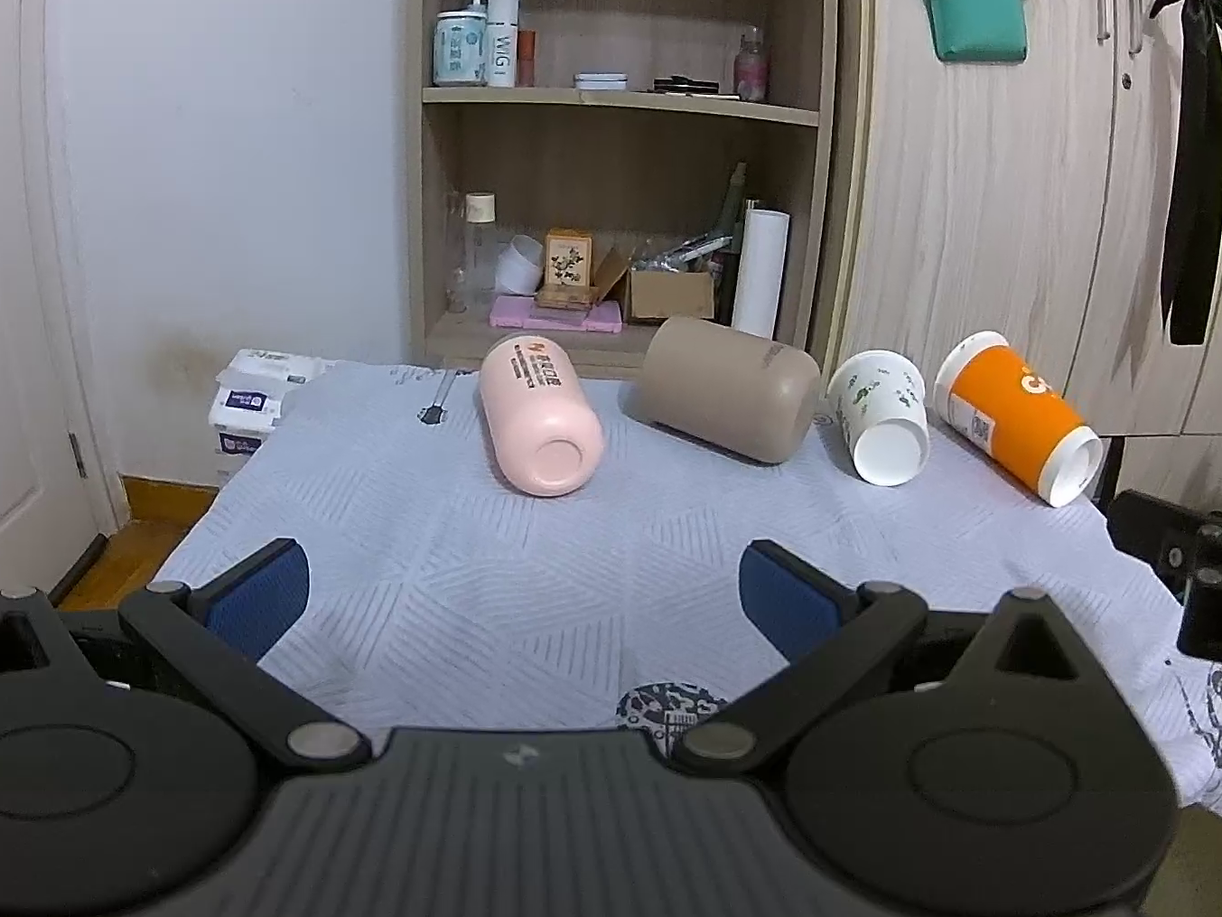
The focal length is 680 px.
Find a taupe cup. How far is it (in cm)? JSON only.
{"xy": [731, 388], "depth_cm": 39.9}
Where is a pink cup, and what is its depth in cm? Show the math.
Position in the image: (541, 416)
Edge pixels: (488, 432), (587, 399)
Size in the image = sqrt((587 - 488)^2 + (432 - 399)^2) = 104 px
Actual size ≈ 5.8 cm
Depth = focal length * actual size / size in the image = 680 * 5.8 / 104 = 37.9 cm
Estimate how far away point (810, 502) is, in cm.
37.1
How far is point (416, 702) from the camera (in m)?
0.239
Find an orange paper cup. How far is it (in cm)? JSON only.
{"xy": [1020, 418], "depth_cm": 37.6}
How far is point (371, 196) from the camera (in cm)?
110.0
